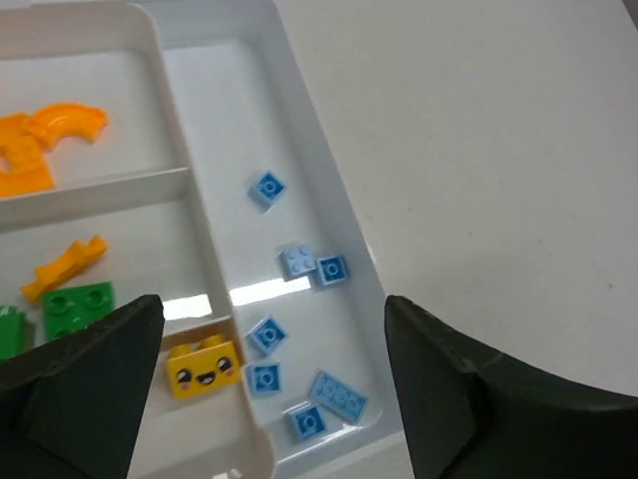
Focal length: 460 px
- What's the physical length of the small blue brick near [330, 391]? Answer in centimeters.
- approx. 3.3 cm
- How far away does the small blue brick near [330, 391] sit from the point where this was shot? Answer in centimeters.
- approx. 25.7 cm
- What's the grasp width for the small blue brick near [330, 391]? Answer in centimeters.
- approx. 1.6 cm
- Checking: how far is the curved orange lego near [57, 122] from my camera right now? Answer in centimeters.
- approx. 24.6 cm
